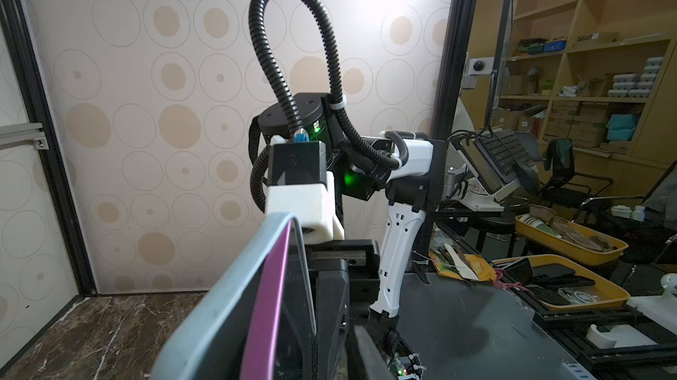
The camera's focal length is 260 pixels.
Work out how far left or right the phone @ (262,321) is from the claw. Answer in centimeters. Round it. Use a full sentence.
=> The lateral move that lines the hand up with the phone @ (262,321) is 1 cm to the left.
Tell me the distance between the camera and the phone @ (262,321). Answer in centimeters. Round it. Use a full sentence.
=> The camera is separated from the phone @ (262,321) by 7 cm.
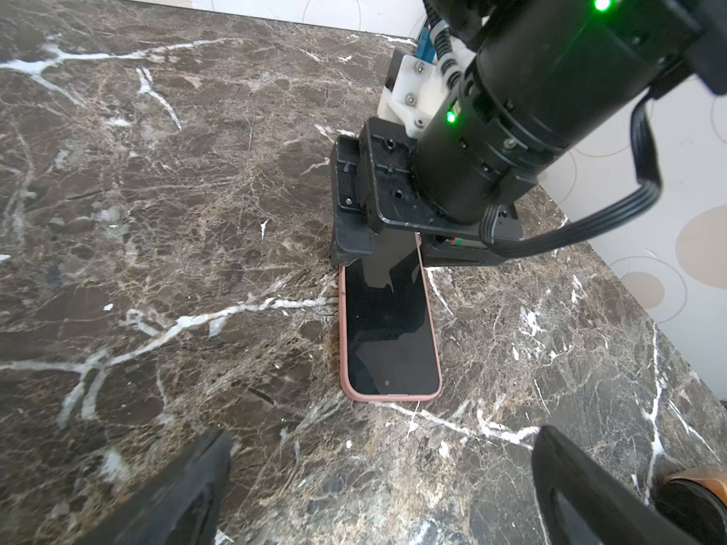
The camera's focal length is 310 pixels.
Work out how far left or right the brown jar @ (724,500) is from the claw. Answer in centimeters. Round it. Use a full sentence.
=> The lateral move that lines the hand up with the brown jar @ (724,500) is 27 cm to the right.
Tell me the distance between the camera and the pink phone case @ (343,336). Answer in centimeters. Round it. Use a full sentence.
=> The camera is separated from the pink phone case @ (343,336) by 21 cm.
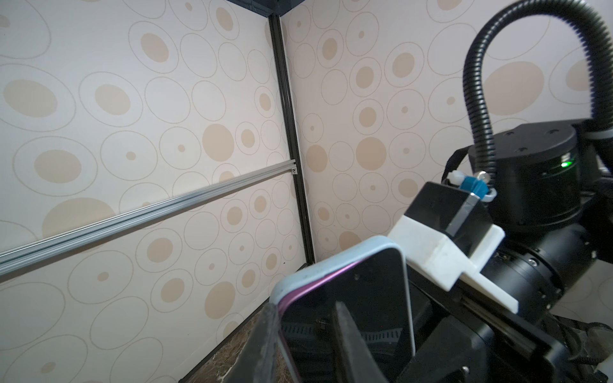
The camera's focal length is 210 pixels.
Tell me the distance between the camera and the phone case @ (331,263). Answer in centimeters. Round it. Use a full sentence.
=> The camera is separated from the phone case @ (331,263) by 10 cm.
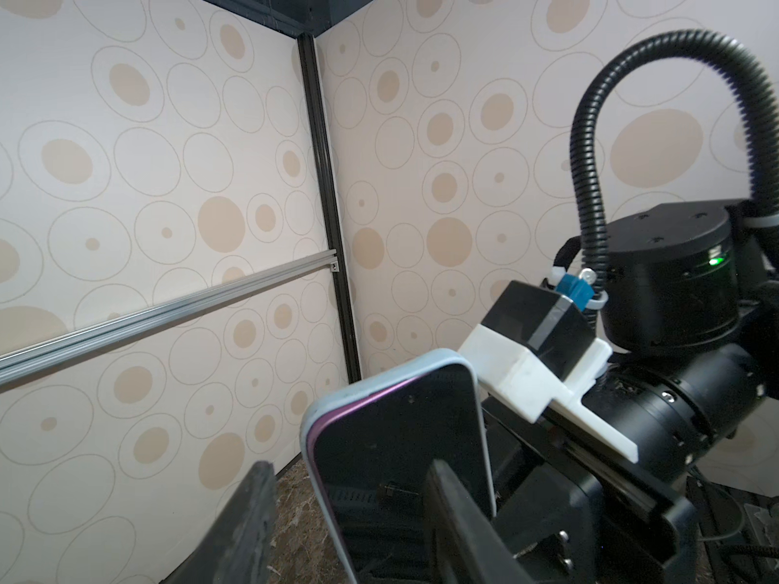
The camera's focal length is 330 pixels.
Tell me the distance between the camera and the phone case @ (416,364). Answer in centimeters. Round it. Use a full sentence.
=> The camera is separated from the phone case @ (416,364) by 13 cm.
